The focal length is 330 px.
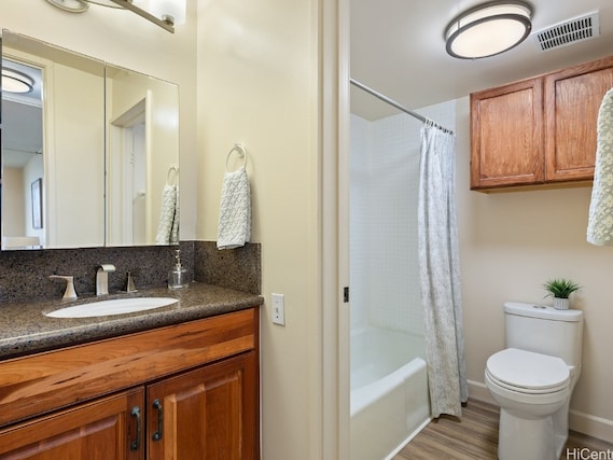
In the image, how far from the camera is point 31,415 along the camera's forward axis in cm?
83

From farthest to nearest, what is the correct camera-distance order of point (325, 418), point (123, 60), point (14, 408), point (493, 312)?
point (493, 312)
point (123, 60)
point (325, 418)
point (14, 408)

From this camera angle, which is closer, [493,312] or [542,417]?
[542,417]

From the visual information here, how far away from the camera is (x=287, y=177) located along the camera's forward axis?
1.22 m

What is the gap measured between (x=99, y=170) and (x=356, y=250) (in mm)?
1900

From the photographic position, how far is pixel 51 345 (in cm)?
85

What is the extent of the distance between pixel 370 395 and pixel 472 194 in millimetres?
1636

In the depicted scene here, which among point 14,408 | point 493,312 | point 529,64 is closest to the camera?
point 14,408

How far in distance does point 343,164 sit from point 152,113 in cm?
102

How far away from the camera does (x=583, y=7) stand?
57.5 inches

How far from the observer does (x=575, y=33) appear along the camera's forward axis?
5.38 feet

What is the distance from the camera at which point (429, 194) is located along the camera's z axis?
2.21 meters

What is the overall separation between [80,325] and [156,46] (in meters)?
1.34

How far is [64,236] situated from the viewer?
1.33 metres

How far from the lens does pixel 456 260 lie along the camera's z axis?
7.50 ft

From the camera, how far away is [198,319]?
3.71 feet

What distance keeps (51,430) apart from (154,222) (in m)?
0.90

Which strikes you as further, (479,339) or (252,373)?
(479,339)

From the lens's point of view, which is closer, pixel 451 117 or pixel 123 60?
pixel 123 60

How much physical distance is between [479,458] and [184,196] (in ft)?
6.92

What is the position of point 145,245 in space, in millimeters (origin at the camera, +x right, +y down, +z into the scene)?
(-747, 71, 1530)

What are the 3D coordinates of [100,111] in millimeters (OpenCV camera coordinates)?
(-889, -512, 1422)

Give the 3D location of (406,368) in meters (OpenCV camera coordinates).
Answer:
(0.63, 0.87, 2.03)
